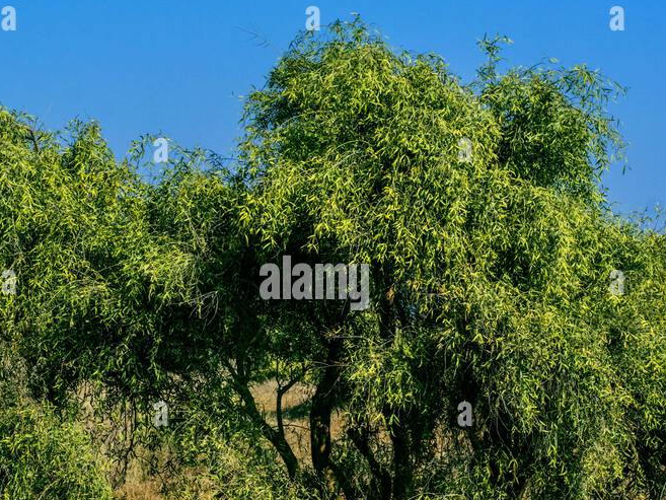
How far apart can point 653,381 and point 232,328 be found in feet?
17.8

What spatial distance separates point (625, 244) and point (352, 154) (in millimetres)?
4294

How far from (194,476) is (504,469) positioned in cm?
399

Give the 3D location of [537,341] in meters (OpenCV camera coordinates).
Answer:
(2.40, 1.07, 14.29)

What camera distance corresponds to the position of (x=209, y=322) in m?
16.0

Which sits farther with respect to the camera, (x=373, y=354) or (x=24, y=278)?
(x=24, y=278)

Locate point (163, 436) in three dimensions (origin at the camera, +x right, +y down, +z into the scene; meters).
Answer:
(-2.28, 2.50, 16.24)

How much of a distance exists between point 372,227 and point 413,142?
1.12 meters

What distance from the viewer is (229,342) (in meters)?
16.1

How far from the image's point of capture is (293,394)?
34790mm

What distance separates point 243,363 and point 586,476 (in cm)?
488

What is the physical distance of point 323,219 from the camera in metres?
14.4

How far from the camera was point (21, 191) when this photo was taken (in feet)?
56.1

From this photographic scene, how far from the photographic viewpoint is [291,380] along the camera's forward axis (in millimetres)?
16677

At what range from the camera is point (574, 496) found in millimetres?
14772

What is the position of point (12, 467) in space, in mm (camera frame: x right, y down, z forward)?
(-4186, 2829, 15730)

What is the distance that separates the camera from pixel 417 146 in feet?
48.3

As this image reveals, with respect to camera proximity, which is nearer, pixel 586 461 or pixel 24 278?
pixel 586 461

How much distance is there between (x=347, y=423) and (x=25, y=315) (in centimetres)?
469

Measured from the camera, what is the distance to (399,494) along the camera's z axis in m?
16.2
